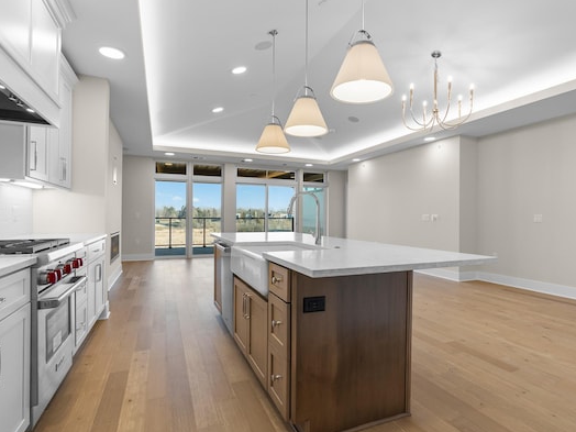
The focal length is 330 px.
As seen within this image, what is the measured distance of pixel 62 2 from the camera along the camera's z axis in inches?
93.7

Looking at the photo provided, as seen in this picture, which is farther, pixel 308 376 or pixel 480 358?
pixel 480 358

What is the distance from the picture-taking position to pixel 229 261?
3077mm

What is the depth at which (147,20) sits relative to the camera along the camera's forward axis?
328 cm

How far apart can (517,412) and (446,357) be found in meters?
0.74

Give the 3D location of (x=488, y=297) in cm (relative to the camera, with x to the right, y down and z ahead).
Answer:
(277, 112, 446)

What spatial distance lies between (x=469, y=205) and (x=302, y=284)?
206 inches

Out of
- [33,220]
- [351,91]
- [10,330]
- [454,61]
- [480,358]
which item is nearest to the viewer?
[10,330]

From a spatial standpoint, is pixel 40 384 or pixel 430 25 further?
pixel 430 25

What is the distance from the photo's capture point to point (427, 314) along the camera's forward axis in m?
3.66

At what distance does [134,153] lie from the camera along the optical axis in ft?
25.6

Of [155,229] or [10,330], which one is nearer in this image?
[10,330]

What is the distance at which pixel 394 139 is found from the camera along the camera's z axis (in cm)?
661

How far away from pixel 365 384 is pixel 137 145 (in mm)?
6696

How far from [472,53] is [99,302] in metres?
4.87

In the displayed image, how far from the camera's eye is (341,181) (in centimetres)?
1037

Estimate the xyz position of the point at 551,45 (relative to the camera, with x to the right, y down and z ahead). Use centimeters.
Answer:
(281, -182, 346)

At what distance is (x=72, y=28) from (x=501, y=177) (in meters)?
5.99

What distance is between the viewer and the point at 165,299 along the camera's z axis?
14.6 ft

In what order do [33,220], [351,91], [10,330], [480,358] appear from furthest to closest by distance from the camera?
[33,220] > [480,358] > [351,91] > [10,330]

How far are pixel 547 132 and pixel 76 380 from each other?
20.6 ft

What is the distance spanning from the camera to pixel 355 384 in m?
1.67

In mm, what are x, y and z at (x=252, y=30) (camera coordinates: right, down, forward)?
(-366, -1943, 3554)
